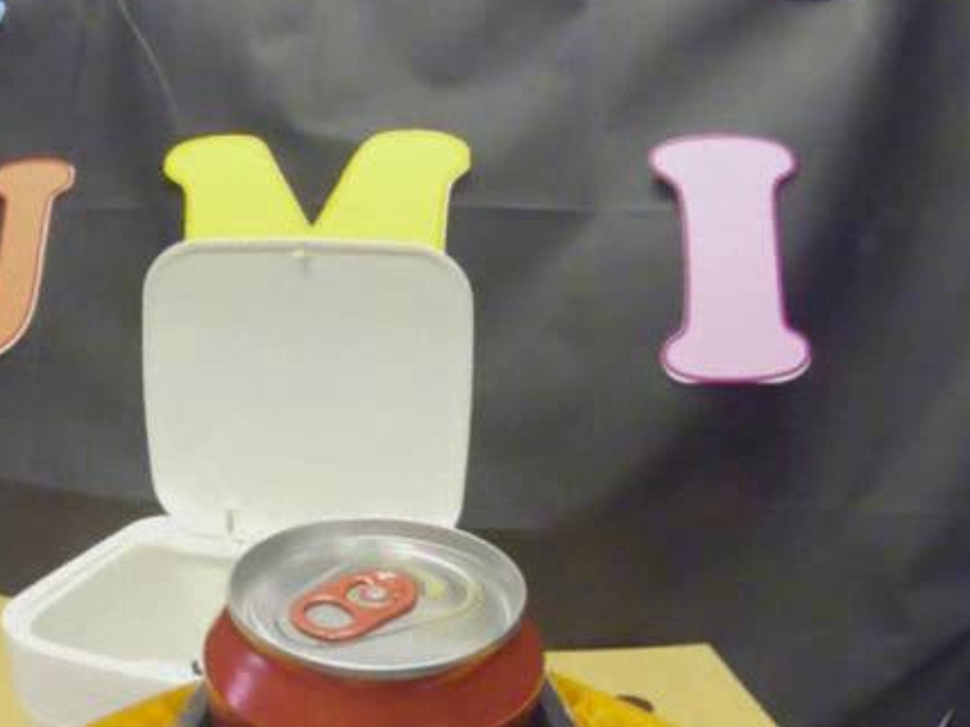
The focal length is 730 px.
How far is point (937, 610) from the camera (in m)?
0.666
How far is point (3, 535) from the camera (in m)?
0.840
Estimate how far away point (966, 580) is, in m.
0.653
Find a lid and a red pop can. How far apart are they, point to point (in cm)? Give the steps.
Lid: pixel (311, 331), depth ≈ 41.2 cm
Red pop can: pixel (370, 644), depth ≈ 10.8 cm
Gap across the image ≈ 8.4 cm
Depth gap = 41.2 - 10.8 = 30.4 cm
Distance = √(gap across the image² + depth gap²) = √(8.4² + 30.4²) = 31.5 cm
